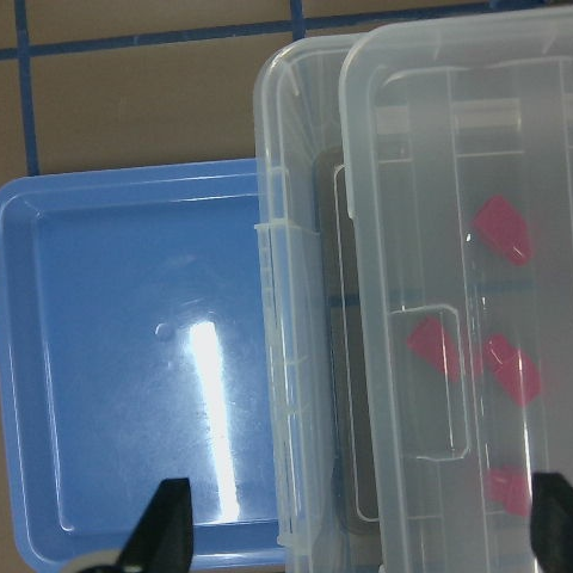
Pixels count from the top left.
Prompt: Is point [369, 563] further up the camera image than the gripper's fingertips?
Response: no

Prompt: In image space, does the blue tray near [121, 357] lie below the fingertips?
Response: no

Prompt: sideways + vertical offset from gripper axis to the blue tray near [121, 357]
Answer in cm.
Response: left 18 cm, down 4 cm

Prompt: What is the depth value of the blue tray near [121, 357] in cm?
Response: about 48 cm

